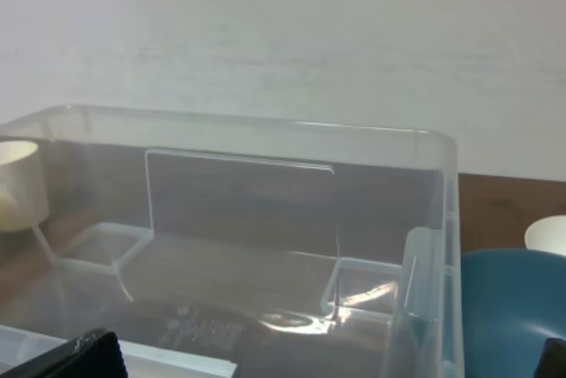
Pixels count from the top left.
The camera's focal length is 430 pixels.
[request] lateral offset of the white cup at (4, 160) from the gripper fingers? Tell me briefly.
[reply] Best guess: 282 millimeters to the left.
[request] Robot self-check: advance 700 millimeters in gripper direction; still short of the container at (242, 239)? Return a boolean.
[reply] False
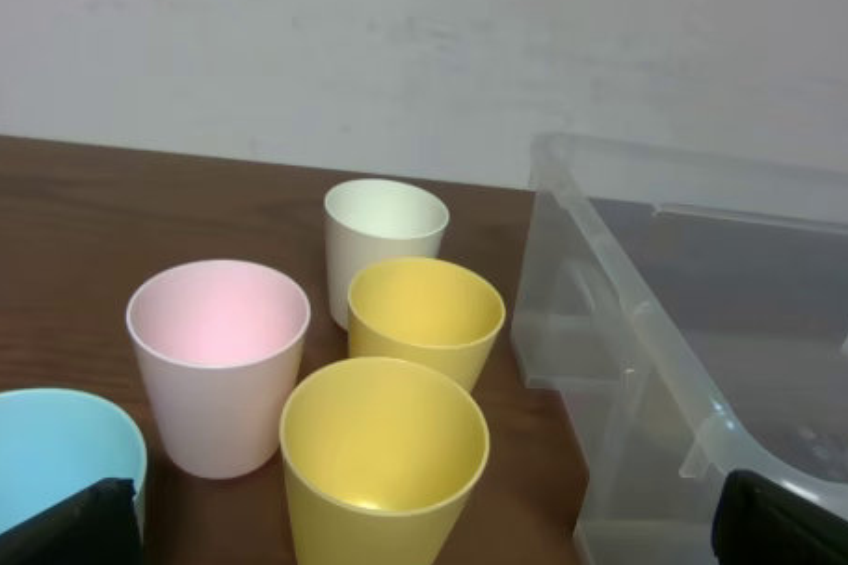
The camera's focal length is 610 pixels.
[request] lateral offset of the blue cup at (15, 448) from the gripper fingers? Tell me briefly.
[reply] Best guess: 138 millimeters to the left.
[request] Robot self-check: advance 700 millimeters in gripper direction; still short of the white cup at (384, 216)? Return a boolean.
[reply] False
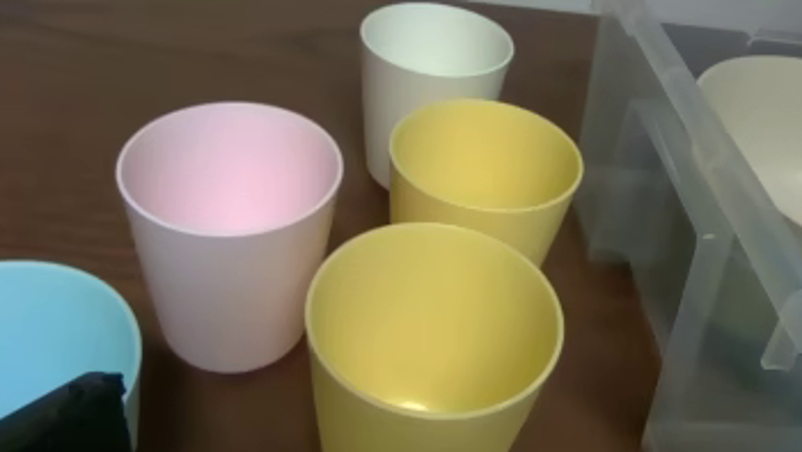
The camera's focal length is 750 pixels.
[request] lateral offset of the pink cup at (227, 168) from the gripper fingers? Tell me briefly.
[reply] Best guess: 96 millimeters to the left.
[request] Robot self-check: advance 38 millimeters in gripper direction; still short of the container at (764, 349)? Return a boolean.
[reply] True
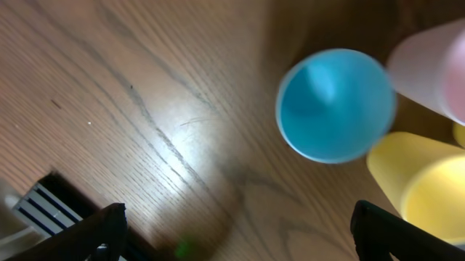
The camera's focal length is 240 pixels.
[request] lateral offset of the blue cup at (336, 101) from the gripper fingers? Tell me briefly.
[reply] Best guess: 100 millimeters to the right.
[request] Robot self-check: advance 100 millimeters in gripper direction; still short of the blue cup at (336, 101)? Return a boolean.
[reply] True
